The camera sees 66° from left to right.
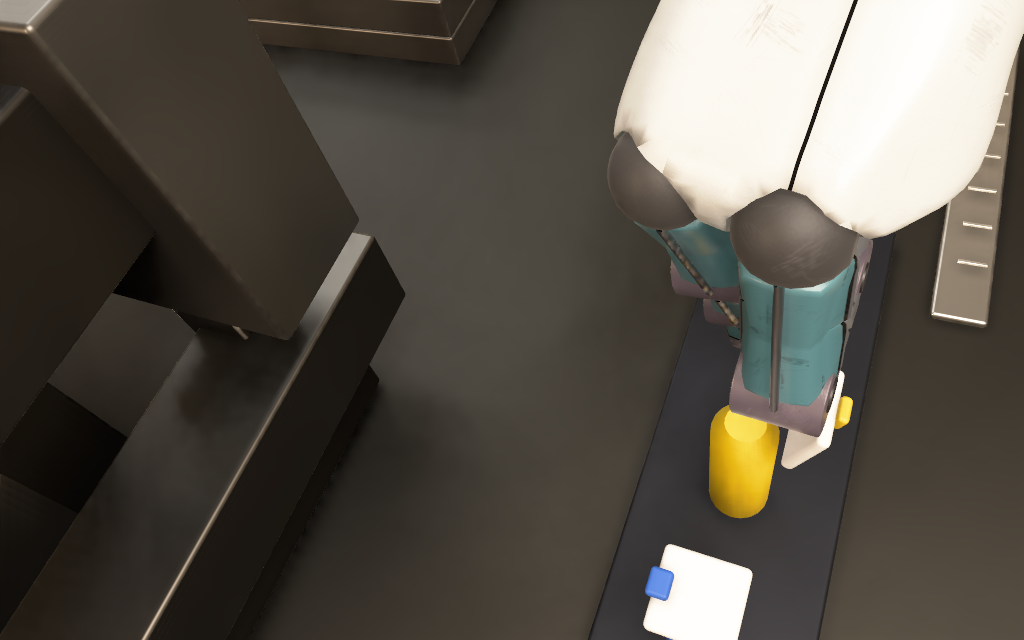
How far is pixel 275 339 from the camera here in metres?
0.349

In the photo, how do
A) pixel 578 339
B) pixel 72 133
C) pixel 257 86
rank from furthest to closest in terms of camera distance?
pixel 578 339 → pixel 257 86 → pixel 72 133

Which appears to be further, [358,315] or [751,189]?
[358,315]

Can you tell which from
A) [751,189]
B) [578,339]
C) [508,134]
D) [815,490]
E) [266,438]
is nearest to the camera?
[751,189]

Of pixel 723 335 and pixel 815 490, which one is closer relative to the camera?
pixel 815 490

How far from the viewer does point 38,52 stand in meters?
0.186

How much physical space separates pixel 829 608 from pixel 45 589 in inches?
12.49

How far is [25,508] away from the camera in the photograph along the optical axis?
0.322 m

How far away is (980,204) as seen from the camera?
0.425 meters

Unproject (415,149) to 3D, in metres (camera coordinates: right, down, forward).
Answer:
(-0.066, -0.116, 0.542)

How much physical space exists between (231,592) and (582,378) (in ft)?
0.648

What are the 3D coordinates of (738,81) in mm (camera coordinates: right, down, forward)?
(41, -43, 143)

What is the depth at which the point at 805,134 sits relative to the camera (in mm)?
137

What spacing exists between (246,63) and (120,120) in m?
0.050

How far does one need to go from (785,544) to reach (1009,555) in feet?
0.301

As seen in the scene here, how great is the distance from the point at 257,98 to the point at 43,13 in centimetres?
7.4

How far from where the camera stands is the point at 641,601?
13.63 inches

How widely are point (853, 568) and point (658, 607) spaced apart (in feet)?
0.421

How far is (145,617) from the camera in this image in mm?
291

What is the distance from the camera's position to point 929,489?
35.7 cm

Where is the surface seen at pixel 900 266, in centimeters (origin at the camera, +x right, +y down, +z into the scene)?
(20.6, -2.8, 42.0)

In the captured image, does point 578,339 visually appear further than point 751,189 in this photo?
Yes

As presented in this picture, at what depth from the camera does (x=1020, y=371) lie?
378 millimetres
